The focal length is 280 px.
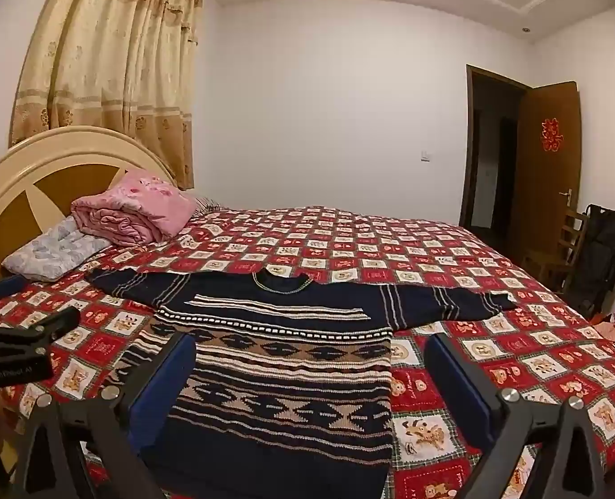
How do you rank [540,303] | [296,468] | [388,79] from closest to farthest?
[296,468] < [540,303] < [388,79]

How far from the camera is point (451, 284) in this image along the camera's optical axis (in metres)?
0.729

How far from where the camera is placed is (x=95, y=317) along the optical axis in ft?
1.575

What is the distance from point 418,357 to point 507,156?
4328mm

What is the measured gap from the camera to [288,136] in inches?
89.73

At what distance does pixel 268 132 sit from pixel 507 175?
3.610 m

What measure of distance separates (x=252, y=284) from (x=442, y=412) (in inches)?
20.70

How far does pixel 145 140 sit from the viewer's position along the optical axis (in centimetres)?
144.8

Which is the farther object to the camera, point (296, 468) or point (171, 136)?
point (171, 136)

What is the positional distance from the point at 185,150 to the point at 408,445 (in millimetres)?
2179

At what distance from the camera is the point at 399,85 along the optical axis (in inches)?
82.55

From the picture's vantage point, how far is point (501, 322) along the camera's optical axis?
1.734ft

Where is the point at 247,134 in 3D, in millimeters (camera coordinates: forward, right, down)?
(2264, -535, -1028)

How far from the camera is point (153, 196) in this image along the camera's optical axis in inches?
42.22

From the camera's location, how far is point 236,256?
35.21 inches

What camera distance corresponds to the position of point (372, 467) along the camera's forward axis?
23.7 centimetres

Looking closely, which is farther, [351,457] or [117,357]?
[117,357]

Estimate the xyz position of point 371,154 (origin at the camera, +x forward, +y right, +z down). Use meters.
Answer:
(2.317, 0.573, -0.852)

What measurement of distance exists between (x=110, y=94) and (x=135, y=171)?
48.9cm

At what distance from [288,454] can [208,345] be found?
0.840ft

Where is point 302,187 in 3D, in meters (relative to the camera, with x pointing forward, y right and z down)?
(2.411, -0.042, -0.556)

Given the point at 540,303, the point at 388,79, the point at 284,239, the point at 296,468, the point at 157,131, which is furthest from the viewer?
the point at 388,79
